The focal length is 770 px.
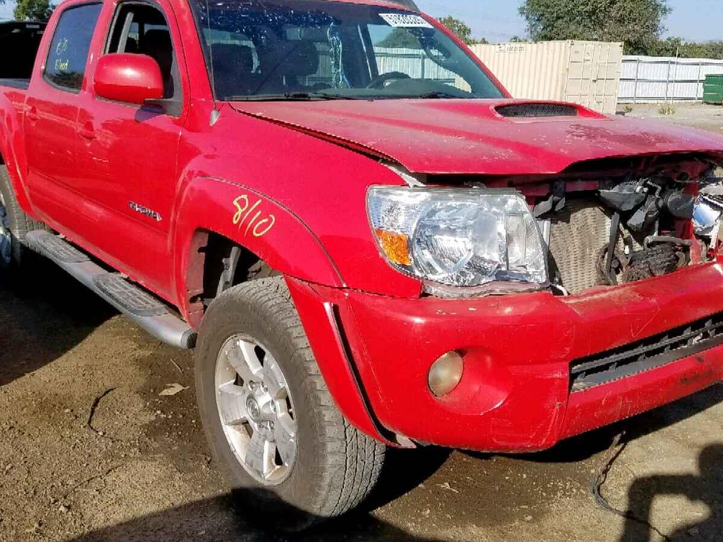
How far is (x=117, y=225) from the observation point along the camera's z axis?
152 inches

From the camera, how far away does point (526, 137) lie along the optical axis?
2526mm

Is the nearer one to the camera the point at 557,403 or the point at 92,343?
the point at 557,403

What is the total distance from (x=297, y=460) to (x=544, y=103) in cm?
170

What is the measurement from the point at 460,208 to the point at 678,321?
91 centimetres

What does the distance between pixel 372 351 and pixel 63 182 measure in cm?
290

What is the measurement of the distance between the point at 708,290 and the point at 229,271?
1.81m

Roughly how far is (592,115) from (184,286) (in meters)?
1.84

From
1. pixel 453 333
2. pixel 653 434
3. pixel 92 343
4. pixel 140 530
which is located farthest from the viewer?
pixel 92 343

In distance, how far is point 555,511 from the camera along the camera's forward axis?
311 centimetres

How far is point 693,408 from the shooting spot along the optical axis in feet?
13.4

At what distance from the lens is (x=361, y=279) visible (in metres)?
2.35

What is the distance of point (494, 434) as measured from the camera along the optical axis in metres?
2.36

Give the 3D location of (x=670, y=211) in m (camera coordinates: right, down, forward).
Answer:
(1.14, -0.22, 2.89)

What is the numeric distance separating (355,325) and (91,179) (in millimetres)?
2310

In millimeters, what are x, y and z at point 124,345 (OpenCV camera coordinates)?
(-1470, 465, 4770)

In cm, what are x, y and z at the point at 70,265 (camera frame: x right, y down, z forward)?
(-167, -3, 439)

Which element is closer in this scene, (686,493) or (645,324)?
(645,324)

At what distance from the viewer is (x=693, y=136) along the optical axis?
9.60 ft

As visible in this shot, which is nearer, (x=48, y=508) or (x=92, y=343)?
(x=48, y=508)

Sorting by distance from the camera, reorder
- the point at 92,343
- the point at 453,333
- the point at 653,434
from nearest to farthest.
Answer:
the point at 453,333 → the point at 653,434 → the point at 92,343

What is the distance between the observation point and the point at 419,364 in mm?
2267

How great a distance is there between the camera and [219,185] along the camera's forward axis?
2884 mm
